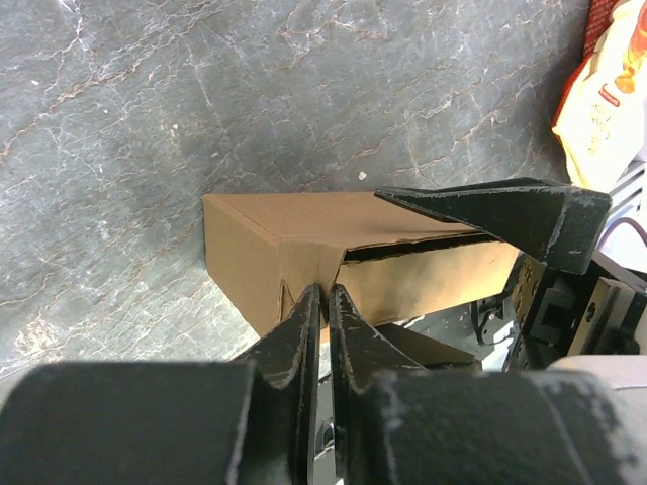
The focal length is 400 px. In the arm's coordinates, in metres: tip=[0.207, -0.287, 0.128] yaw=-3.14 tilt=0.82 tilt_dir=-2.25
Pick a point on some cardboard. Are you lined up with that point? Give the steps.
Cardboard: pixel (405, 265)
Where the gripper would land if lowered straight down: (315, 290)
Offset right in the image: about 0.050 m
Offset up in the image: about 0.000 m
Image right, in the arm's axes = (cos(yaw), sin(yaw)) = (cos(-3.14), sin(-3.14)) = (-1.000, -0.002)
Image up, in the arm's axes = (-sin(yaw), cos(yaw)) = (0.002, -1.000)
Move = offset right * image right + offset up * image up = 0.050 * (-1.000, -0.002) + 0.000 * (0.002, -1.000) = (-0.050, 0.000) m
Goal = tip + move = (0.207, -0.287) + (-0.050, 0.000) = (0.157, -0.287) m
Distance to move = sqrt((-0.050)^2 + 0.000^2) = 0.050 m
Lined up (within 0.02 m)? 0.050 >= 0.02, so no
